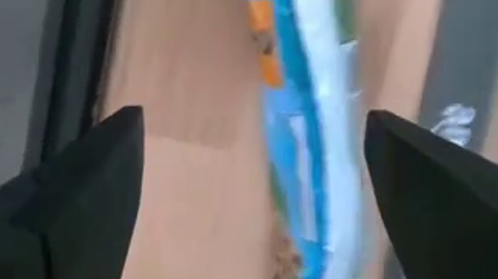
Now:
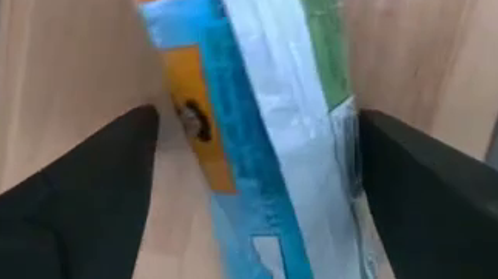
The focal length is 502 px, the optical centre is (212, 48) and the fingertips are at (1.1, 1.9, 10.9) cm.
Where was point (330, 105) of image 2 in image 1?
[342, 40]
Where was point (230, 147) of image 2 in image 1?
[282, 59]
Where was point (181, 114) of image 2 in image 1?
[256, 39]
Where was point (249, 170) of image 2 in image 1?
[291, 74]
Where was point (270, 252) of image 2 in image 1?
[298, 126]
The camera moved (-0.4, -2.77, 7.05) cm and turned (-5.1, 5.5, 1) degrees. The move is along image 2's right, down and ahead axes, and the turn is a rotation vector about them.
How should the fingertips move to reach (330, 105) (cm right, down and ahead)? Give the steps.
Same point in image 1: (342, 40)
Lens distortion: small
Corrected for the turn = (342, 40) rotated by (5.1, -5.5, -1) degrees = (292, -6)
Parallax in y = -6 - 105 = -111 px
Pixels from centre = -6 - 48 = -54 px
Depth = (focal length · move down - pixels from centre · move ahead) / parallax = (502 · (-2.77) - (-54) · 7.05) / (-111) = (-1390.54 - (-380.7)) / (-111) = -1009.84 / (-111) = 9.1 cm
Right of the camera = (x - centre x) · depth / focal length = (330 - 212) · 9.1 / 502 = 2.1 cm
Down from the camera = (y - centre y) · depth / focal length = (105 - 48) · 9.1 / 502 = 1.0 cm
From the fingertips = (right, down, depth) - fingertips = (2.1, 1.0, 9.1) - (1.1, 1.9, 10.9) = (1.0, -0.9, -1.8) cm
Between the fingers? maybe
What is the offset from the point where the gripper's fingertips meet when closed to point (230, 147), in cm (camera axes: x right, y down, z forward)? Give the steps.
Same point in image 1: (282, 59)
Lens distortion: small
Corrected for the turn = (282, 59) rotated by (5.1, -5.5, -1) degrees = (233, 14)
Parallax in y = 14 - 147 = -133 px
Pixels from centre = 14 - 48 = -34 px
Depth = (focal length · move down - pixels from centre · move ahead) / parallax = (502 · (-2.77) - (-34) · 7.05) / (-133) = (-1390.54 - (-239.7)) / (-133) = -1150.84 / (-133) = 8.7 cm
Right of the camera = (x - centre x) · depth / focal length = (230 - 212) · 8.7 / 502 = 0.3 cm
Down from the camera = (y - centre y) · depth / focal length = (147 - 48) · 8.7 / 502 = 1.7 cm
From the fingertips = (right, down, depth) - fingertips = (0.3, 1.7, 8.7) - (1.1, 1.9, 10.9) = (-0.8, -0.2, -2.2) cm
Between the fingers? yes
